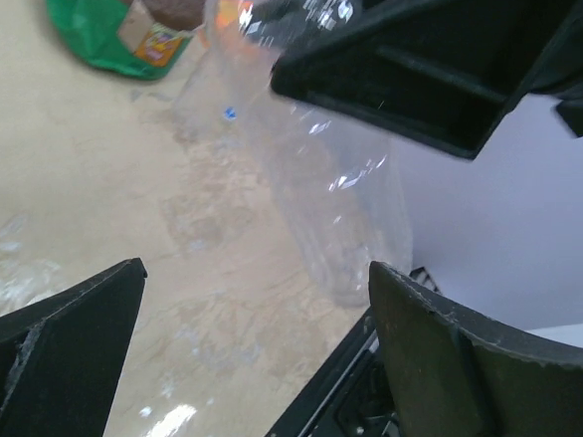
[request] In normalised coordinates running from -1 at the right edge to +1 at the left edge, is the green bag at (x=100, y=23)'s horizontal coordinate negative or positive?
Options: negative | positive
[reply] positive
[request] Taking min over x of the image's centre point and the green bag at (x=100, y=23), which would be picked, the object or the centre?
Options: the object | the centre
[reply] the object
